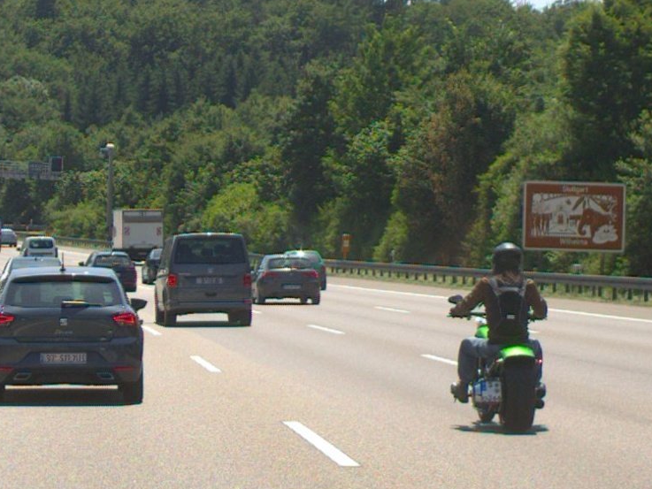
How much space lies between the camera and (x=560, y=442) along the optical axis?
81.1 ft

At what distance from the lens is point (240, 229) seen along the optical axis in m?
62.9

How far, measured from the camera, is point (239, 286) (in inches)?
2474

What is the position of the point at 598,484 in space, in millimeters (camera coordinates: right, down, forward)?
(1808, 1585, 20282)

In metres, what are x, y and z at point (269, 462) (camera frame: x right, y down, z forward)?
(-0.41, 1.58, 22.11)

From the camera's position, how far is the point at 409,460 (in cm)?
2255

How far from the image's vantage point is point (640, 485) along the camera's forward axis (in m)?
20.3

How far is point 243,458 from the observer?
74.6ft

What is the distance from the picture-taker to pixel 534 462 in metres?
22.5

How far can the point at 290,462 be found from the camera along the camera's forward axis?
22160mm

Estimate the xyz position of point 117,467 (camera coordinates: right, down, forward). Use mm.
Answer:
(-1497, 1588, 21663)

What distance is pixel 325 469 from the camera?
21.5 meters
